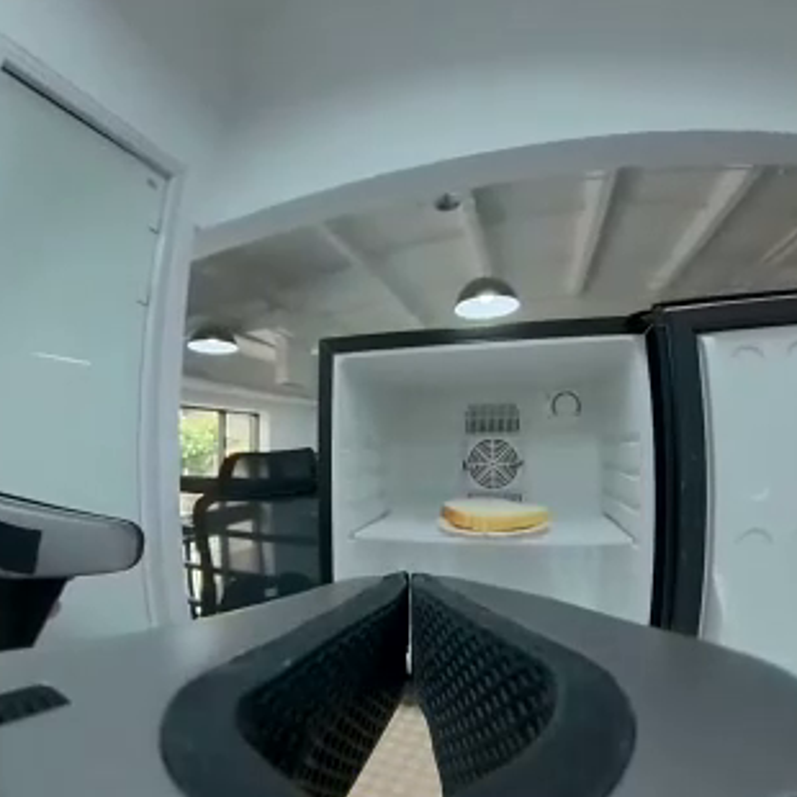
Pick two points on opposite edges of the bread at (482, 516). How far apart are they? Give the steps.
True size: about 13.9 cm
Opposite edges: (443, 516), (548, 516)
Apparent size = 548 - 443 = 105 px
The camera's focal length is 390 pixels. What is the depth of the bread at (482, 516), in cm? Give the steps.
Distance = focal length * true size / apparent size = 390 * 13.9 / 105 = 51.6 cm
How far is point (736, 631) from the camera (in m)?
0.267
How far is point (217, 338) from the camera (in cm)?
410.6
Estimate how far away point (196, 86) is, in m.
1.540
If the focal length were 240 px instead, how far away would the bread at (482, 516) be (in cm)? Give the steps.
Distance = focal length * true size / apparent size = 240 * 13.9 / 105 = 31.8 cm
